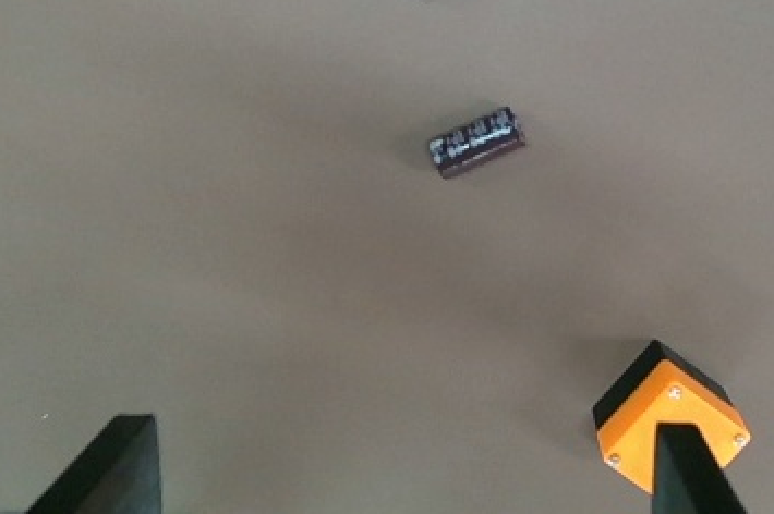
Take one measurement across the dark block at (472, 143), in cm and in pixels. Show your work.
True size ≈ 6.4 cm
Endpoints: (431, 162), (517, 124)
Size in the image = sqrt((517 - 431)^2 + (162 - 124)^2) = 94 px
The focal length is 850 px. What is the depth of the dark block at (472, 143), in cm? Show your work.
Distance = focal length * true size / size in the image = 850 * 6.4 / 94 = 57.9 cm
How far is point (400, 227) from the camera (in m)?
0.609
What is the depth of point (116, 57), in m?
0.581
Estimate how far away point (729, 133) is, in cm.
59.2
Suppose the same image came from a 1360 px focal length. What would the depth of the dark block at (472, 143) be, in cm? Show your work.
Distance = focal length * true size / size in the image = 1360 * 6.4 / 94 = 92.6 cm
